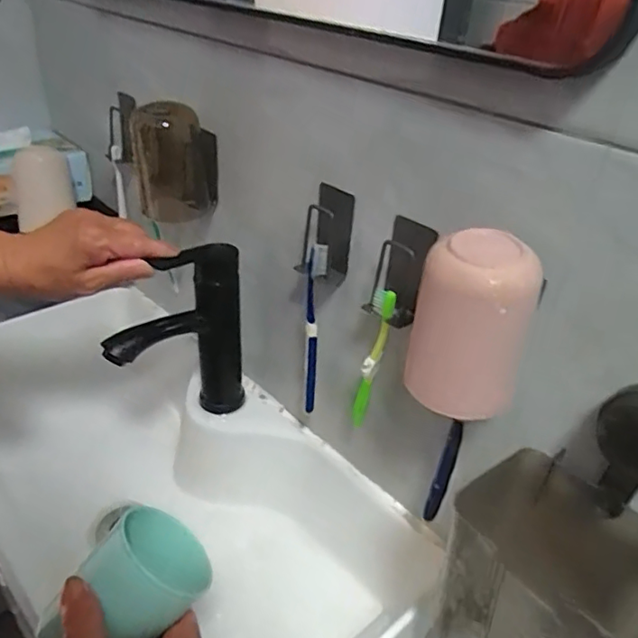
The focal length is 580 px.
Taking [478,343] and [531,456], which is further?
[531,456]

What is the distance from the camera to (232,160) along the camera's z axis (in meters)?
0.558

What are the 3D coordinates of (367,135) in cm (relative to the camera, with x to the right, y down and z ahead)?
(3.6, -13.4, 42.6)

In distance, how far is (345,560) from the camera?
0.584 metres

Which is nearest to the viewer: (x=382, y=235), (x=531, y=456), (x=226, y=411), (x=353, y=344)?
(x=531, y=456)

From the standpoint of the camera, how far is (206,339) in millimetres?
580

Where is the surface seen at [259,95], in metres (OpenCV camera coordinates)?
(-0.052, -0.195, 0.509)

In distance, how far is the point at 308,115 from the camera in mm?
473

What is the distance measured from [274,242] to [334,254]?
0.080 metres

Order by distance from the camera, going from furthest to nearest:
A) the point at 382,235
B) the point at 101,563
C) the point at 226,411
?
1. the point at 226,411
2. the point at 382,235
3. the point at 101,563

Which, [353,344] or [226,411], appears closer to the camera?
[353,344]

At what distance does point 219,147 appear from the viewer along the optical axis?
0.566 meters

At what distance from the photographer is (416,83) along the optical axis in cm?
38.4

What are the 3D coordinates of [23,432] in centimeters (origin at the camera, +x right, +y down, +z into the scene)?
(-37.2, 14.3, 72.3)

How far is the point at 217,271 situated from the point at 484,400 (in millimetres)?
294

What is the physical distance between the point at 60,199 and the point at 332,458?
1.618 feet

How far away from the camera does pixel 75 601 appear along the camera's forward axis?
0.337 metres

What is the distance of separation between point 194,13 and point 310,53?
13.9cm

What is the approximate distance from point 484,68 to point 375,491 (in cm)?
38.7

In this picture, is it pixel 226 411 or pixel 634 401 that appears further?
pixel 226 411

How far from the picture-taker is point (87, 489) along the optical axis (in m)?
0.674

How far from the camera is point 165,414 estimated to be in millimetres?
780

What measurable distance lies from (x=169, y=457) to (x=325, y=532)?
0.791 ft
